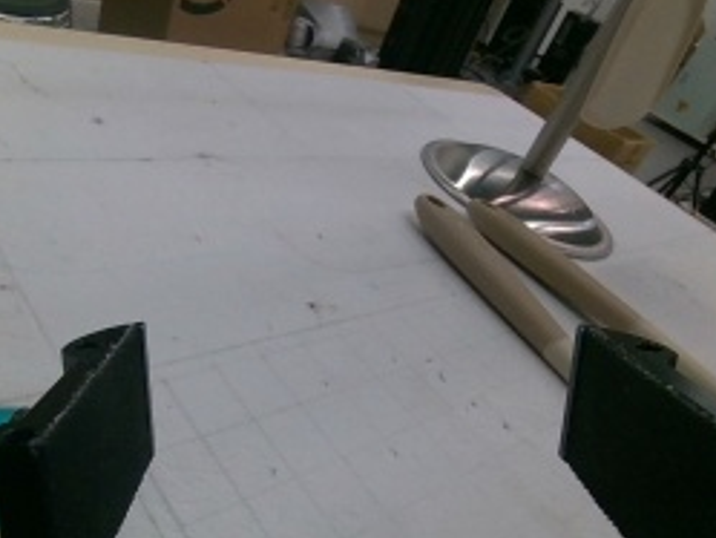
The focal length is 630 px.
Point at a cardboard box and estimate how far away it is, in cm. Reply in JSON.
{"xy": [191, 27], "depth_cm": 175.7}
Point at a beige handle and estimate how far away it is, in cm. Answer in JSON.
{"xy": [461, 243], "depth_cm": 32.9}
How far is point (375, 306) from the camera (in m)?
0.284
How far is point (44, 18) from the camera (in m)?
1.033
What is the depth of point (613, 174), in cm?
65.0
